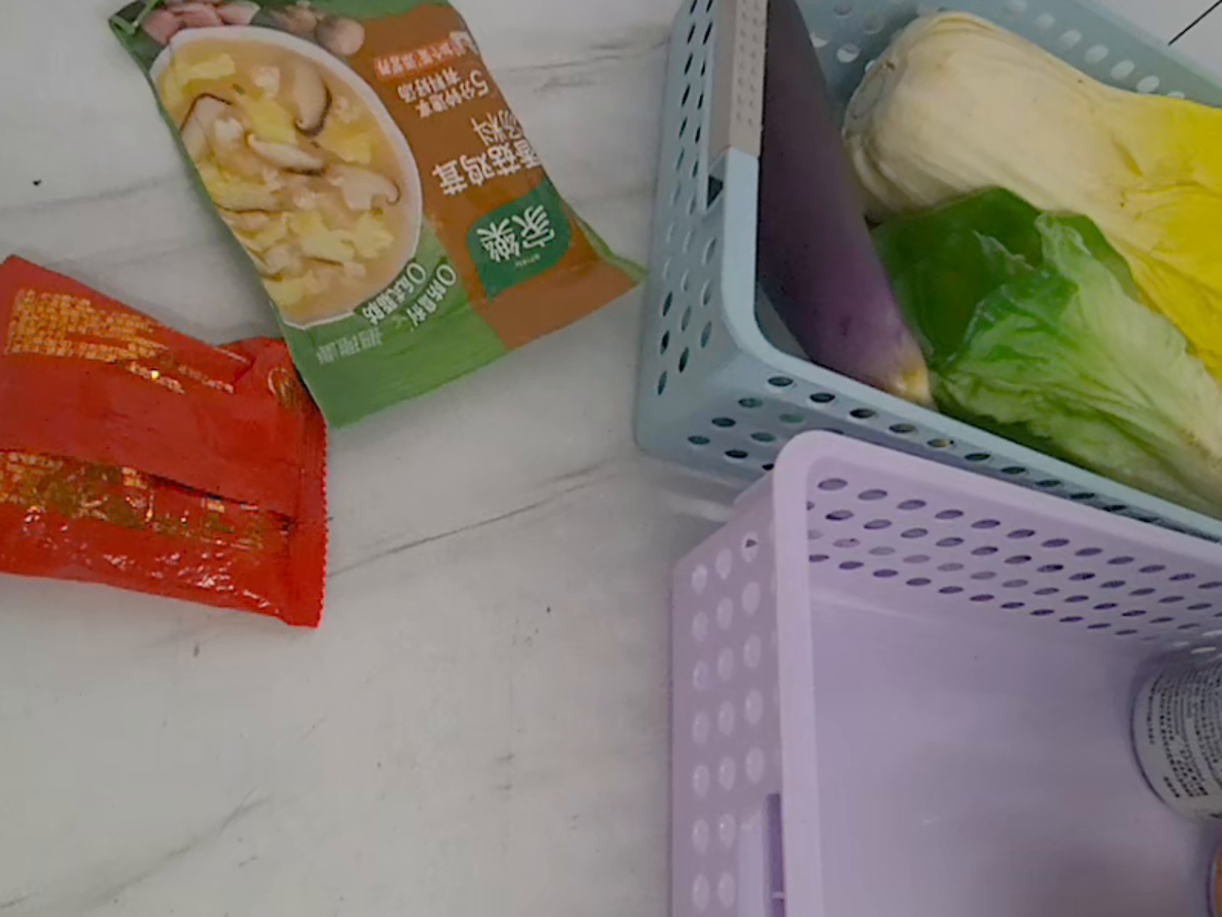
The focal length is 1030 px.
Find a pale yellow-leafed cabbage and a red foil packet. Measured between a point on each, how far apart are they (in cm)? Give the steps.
Pale yellow-leafed cabbage: at (974, 111), depth ≈ 37.2 cm
Red foil packet: at (134, 443), depth ≈ 26.6 cm
Difference in the image plane ≈ 29.0 cm
Depth difference = 37.2 − 26.6 = 10.6 cm
Distance = √(difference in the image plane² + depth difference²) = √(29.0² + 10.6²) = 30.9 cm
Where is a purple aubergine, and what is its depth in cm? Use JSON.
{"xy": [820, 271], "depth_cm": 34.5}
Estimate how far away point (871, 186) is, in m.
0.401
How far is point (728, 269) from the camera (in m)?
0.291
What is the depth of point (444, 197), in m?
0.343
